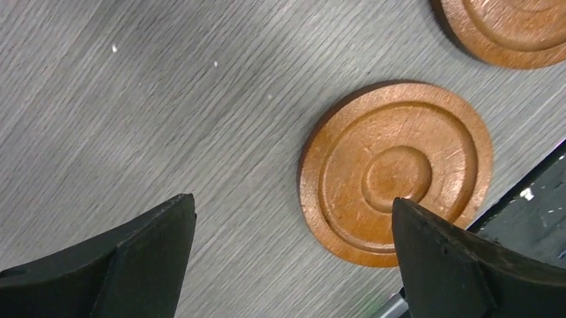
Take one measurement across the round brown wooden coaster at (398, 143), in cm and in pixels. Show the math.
Real span ≈ 10.6 cm
Edges: (306, 217), (481, 121)
Span in pixels = sqrt((481 - 306)^2 + (217 - 121)^2) = 200 px
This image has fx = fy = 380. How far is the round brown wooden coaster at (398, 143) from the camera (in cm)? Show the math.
Distance from the camera = focal length * real span / span in pixels = 380 * 10.6 / 200 = 20.1 cm
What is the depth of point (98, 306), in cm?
7.9
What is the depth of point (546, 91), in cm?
21.0
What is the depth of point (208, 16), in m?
0.172
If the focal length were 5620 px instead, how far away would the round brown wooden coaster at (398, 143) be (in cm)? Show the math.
Distance from the camera = focal length * real span / span in pixels = 5620 * 10.6 / 200 = 297.9 cm
